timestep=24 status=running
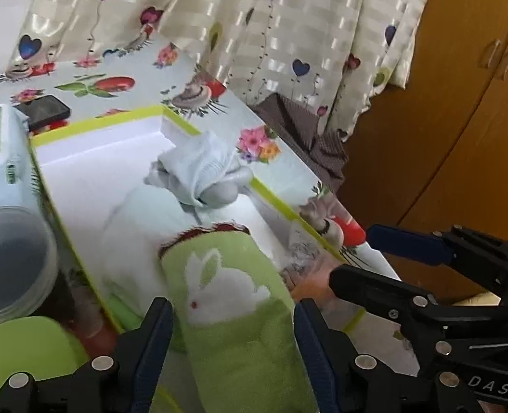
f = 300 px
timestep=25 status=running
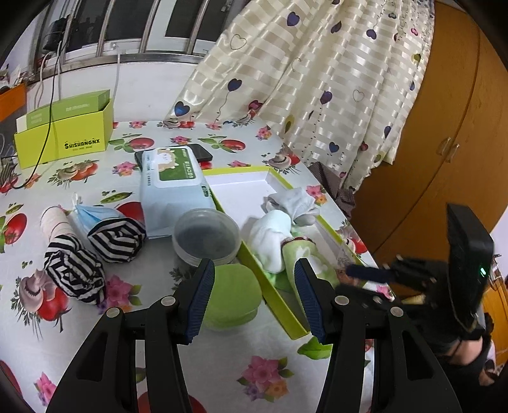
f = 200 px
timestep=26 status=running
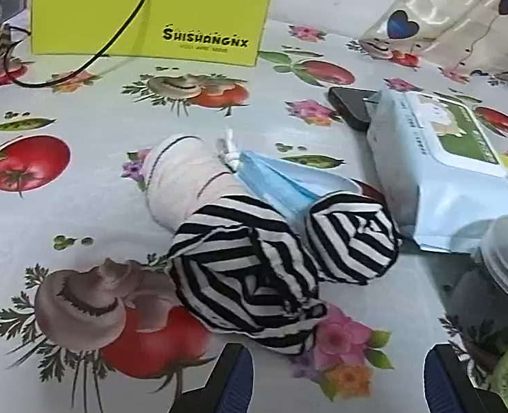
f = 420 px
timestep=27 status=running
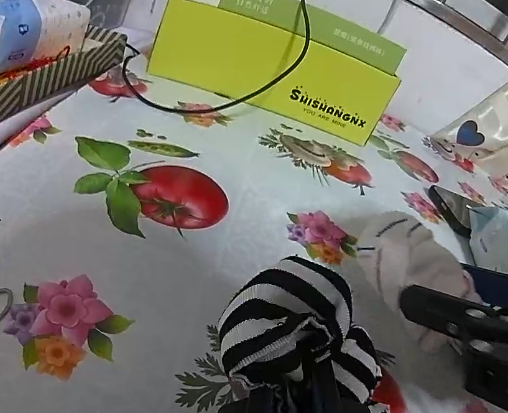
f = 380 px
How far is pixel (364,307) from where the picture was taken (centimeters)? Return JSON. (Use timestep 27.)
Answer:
{"result_cm": 22.9}
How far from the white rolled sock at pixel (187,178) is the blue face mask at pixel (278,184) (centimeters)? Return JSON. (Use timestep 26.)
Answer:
{"result_cm": 6.2}
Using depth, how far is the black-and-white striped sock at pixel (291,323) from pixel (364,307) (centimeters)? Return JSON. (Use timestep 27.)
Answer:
{"result_cm": 14.7}
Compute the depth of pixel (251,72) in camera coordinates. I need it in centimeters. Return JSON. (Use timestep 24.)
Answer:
{"result_cm": 72.9}
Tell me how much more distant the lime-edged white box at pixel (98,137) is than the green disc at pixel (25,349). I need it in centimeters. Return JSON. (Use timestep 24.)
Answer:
{"result_cm": 18.5}
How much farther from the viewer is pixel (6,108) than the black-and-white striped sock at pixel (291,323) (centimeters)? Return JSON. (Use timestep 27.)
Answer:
{"result_cm": 16.1}
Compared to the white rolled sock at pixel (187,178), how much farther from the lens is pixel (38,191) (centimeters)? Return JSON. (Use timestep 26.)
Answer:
{"result_cm": 3.5}
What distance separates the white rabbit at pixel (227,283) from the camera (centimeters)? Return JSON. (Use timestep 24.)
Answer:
{"result_cm": 13.3}
